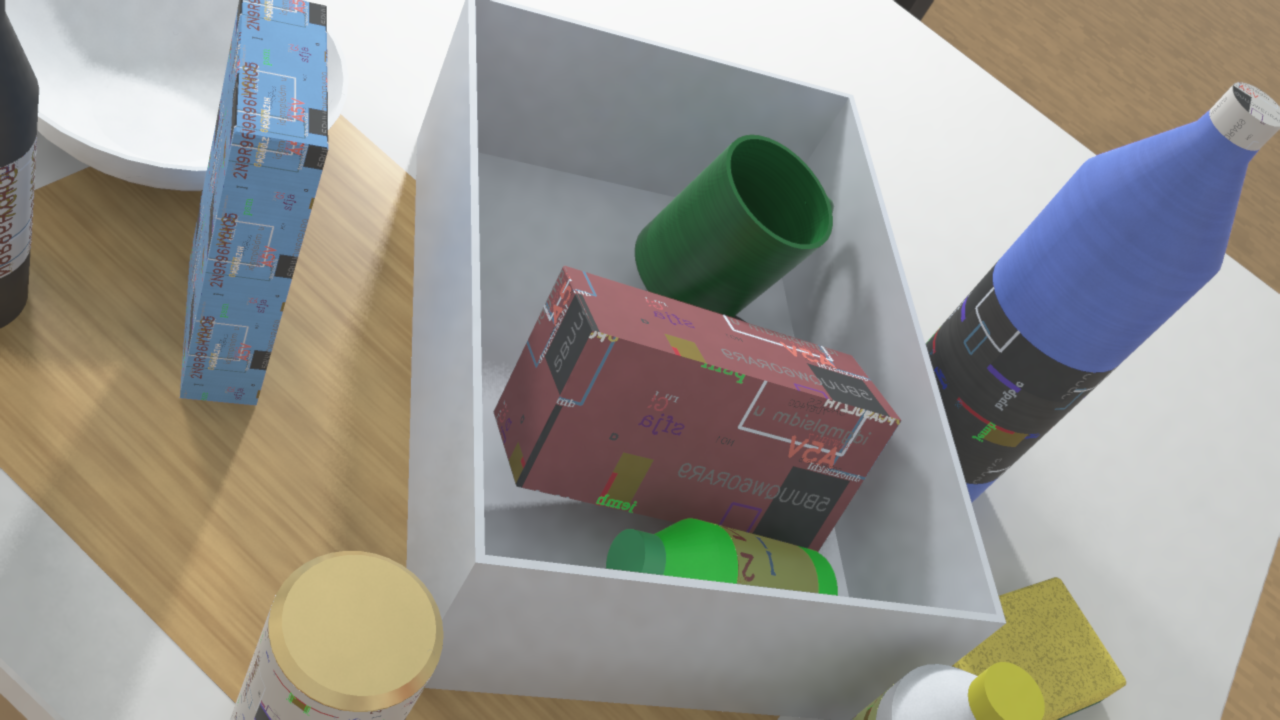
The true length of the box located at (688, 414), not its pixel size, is 19.7 centimeters.
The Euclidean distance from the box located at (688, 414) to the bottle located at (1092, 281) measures 21.8 centimeters.
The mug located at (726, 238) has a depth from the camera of 72.7 centimeters.
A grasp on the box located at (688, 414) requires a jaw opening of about 11.2 centimeters.
